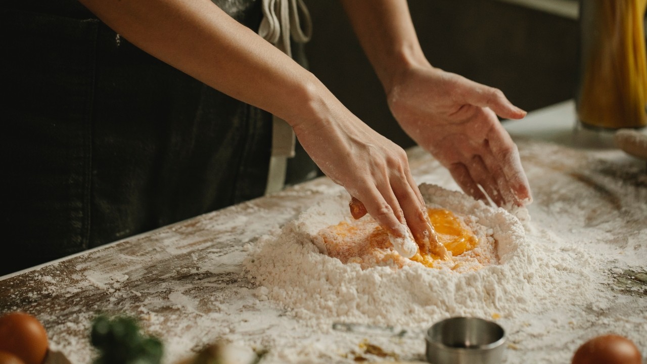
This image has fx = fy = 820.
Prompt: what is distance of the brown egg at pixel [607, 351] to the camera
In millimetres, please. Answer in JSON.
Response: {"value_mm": 606}

